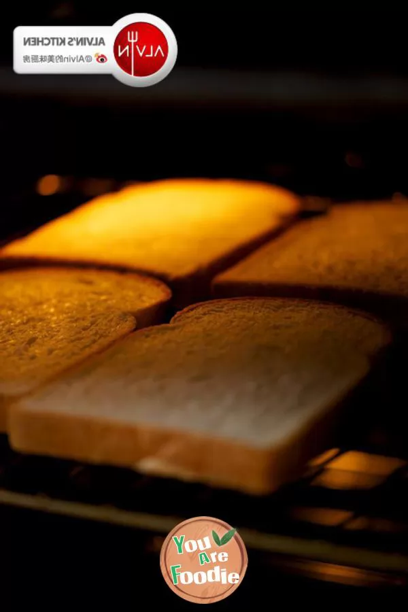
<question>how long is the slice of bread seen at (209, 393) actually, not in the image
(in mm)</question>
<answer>135 millimeters</answer>
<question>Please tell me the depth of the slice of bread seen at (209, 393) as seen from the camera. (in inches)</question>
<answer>17.4 inches</answer>
